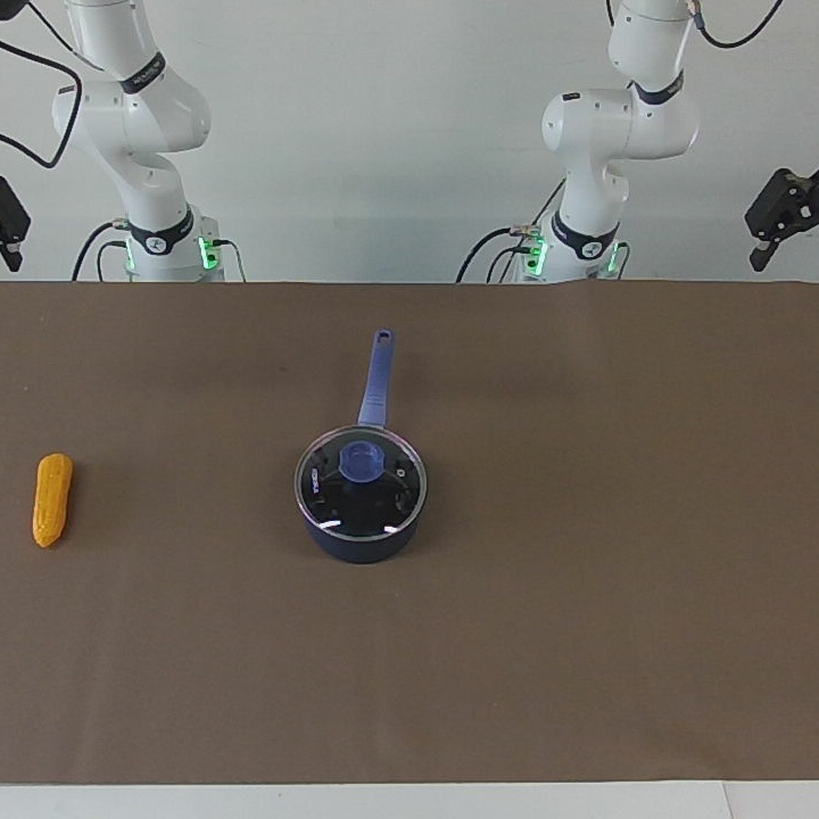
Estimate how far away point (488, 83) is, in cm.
161.7
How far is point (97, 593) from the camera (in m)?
0.902
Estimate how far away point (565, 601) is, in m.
0.901
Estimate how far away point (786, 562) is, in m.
0.939
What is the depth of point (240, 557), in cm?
93.0
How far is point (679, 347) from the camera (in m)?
1.155
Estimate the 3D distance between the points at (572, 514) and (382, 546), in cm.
27.8
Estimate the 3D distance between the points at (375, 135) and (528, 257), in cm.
55.5
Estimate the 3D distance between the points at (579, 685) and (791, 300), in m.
0.815
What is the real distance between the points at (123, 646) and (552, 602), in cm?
54.3
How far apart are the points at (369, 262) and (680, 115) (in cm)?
106.3
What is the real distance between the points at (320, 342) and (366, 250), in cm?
93.8
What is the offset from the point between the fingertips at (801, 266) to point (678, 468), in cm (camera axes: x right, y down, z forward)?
2.4, 22.8, 31.9
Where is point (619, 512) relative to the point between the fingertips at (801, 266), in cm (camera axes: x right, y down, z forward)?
-7.8, 28.7, 27.9
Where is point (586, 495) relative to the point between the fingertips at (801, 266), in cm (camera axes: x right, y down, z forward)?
-11.8, 26.5, 29.7
